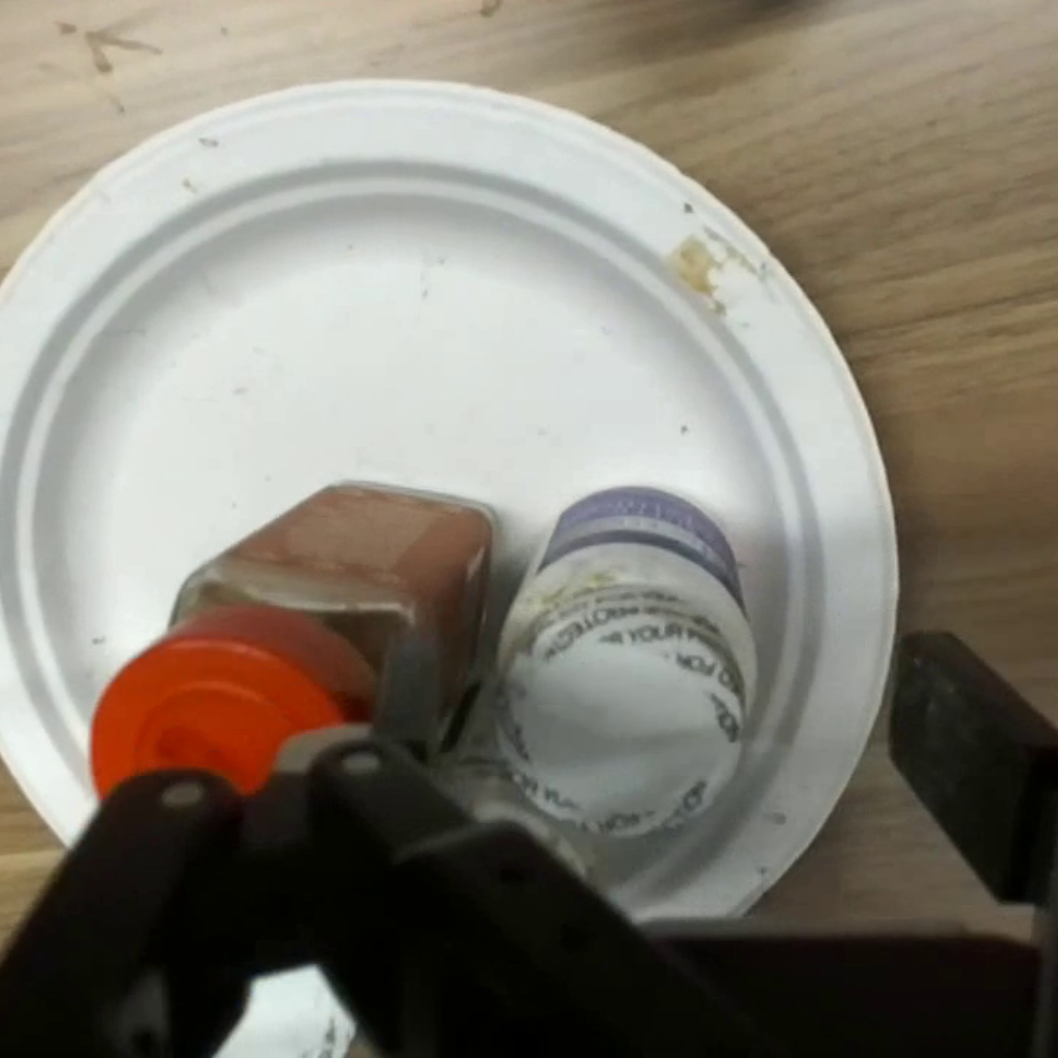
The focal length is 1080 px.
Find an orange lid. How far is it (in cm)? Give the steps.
Pixel: (254, 678)
Edges: (96, 787), (331, 632)
Apparent size = sqrt((331 - 96)^2 + (787 - 632)^2) = 282 px
Real size: about 4.1 cm
Distance = focal length * real size / apparent size = 1080 * 4.1 / 282 = 15.7 cm
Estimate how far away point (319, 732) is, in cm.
14.6
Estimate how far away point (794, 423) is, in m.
0.22
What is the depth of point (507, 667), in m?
0.17
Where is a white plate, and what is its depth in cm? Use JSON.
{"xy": [391, 284], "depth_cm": 24.0}
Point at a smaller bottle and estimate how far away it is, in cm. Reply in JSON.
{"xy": [366, 560], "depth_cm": 19.6}
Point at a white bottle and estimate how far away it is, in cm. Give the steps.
Pixel: (626, 641)
Edges: (501, 637), (749, 685)
Apparent size = sqrt((749 - 501)^2 + (685 - 637)^2) = 253 px
Real size: about 4.0 cm
Distance = focal length * real size / apparent size = 1080 * 4.0 / 253 = 17.1 cm
